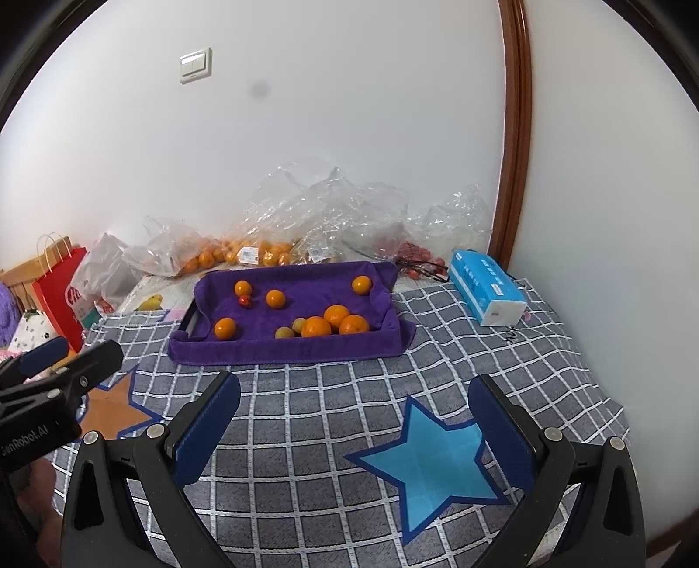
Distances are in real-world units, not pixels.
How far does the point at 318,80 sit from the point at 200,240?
44.5 centimetres

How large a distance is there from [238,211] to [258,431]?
524 millimetres

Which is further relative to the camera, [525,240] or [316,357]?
[525,240]

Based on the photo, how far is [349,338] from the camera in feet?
1.142

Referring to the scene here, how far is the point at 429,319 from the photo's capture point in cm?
42.9

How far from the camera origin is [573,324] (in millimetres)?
430

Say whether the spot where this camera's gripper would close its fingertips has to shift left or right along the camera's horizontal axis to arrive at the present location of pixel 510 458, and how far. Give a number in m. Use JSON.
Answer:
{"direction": "right", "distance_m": 0.050}

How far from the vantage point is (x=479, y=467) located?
0.222m

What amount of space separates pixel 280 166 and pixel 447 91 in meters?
0.438

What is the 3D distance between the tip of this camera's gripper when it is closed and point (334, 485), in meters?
0.168

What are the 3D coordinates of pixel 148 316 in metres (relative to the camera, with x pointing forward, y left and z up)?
(0.414, 0.403, -0.035)

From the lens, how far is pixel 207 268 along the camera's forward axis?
570 mm

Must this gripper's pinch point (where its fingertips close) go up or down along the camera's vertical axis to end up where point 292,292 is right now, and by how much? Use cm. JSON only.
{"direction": "up", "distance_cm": 4.8}

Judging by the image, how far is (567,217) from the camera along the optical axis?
423mm

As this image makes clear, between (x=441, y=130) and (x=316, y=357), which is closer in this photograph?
(x=316, y=357)

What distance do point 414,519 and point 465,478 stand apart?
69 millimetres

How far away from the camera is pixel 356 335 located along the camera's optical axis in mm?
349

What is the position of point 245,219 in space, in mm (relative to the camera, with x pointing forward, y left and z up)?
(557, 247, 178)

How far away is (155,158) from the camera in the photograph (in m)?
0.474

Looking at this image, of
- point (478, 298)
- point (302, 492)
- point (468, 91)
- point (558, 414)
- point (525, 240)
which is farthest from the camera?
point (525, 240)

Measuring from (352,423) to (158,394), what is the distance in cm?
26.7

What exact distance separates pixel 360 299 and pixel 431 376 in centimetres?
19.5

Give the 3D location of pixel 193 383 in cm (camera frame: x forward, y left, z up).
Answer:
(30.5, 21.9, -11.5)

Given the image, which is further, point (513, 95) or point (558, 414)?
point (513, 95)

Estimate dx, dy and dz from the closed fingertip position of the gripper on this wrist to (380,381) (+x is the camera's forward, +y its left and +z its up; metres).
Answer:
(0.198, -0.032, -0.068)

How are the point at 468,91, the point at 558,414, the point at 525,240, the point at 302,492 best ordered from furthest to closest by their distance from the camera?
the point at 525,240, the point at 468,91, the point at 558,414, the point at 302,492

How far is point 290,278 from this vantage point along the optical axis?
0.506 m
